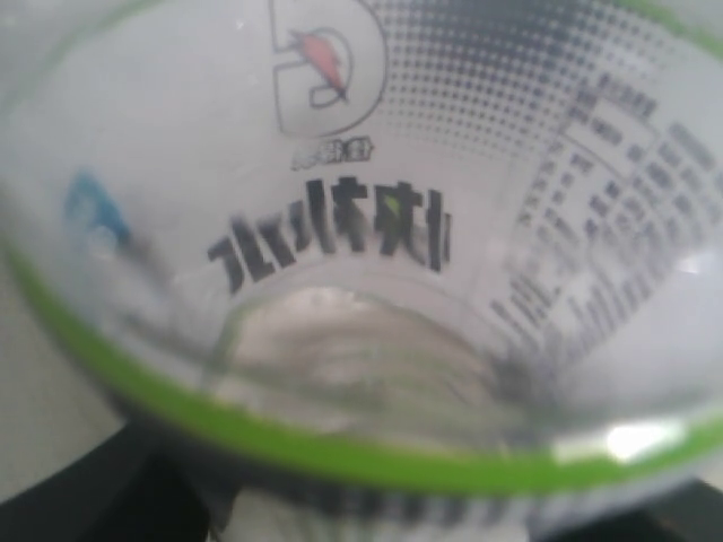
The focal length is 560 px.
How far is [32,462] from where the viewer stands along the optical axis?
146mm
